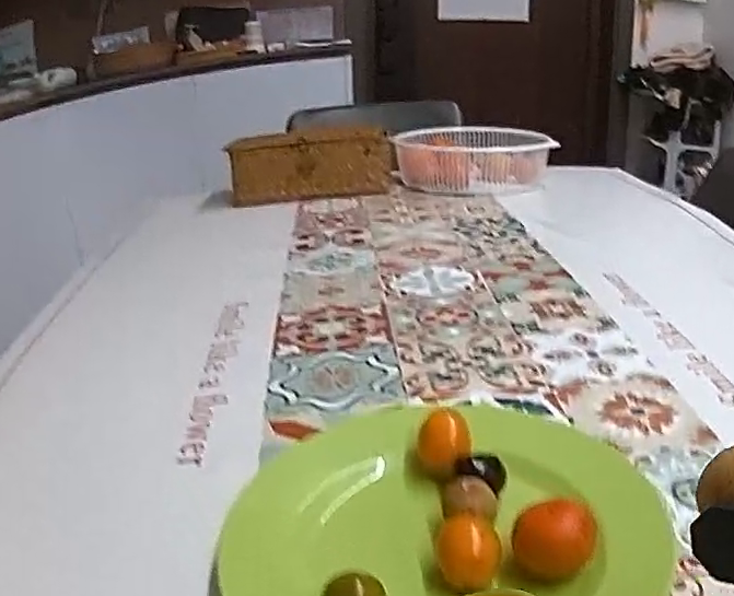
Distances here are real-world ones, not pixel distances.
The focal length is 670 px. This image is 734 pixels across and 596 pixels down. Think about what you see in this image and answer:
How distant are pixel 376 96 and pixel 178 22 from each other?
0.77 meters

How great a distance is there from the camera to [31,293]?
1613 mm

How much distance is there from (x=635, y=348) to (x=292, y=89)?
1.64 m

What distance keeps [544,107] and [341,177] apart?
64.51 inches

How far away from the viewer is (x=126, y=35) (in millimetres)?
2036

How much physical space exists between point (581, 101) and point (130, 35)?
1.63 m

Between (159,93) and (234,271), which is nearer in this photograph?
(234,271)

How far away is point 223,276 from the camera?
2.471 feet

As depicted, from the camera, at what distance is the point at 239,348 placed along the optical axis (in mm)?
564

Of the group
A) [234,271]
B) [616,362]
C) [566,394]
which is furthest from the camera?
[234,271]

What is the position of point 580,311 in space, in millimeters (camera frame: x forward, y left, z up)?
(585, -190, -9)

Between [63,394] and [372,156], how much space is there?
656 mm

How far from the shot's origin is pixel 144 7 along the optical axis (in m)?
2.04

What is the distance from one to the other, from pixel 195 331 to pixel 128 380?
0.310 ft

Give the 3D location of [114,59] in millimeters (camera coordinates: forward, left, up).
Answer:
(1963, 819, 790)

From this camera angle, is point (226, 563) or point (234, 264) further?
point (234, 264)

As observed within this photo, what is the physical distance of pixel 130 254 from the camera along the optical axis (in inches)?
35.16

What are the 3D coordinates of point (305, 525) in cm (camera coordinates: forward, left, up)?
(32.8, 3.3, -11.4)

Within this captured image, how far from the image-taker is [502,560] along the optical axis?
296 millimetres

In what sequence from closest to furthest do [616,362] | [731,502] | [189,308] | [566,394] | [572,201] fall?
[731,502] → [566,394] → [616,362] → [189,308] → [572,201]

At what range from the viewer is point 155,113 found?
6.297 ft

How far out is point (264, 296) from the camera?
678mm

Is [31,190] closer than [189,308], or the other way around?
[189,308]
